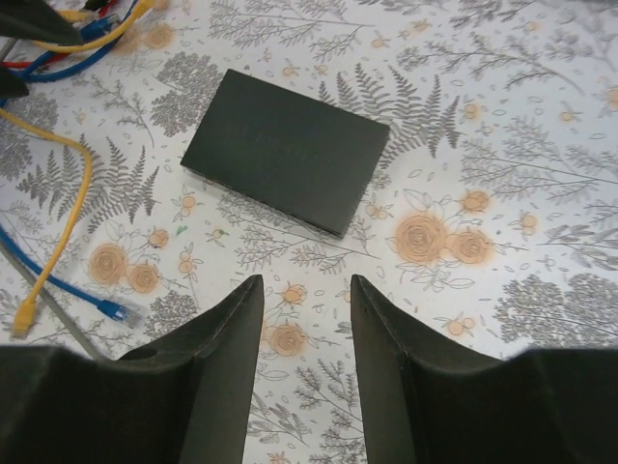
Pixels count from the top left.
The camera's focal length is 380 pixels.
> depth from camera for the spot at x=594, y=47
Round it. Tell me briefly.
Looks like 13 inches.
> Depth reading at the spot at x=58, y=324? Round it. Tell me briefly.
Estimated at 14 inches.
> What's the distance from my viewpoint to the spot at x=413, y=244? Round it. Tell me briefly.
Estimated at 13 inches.
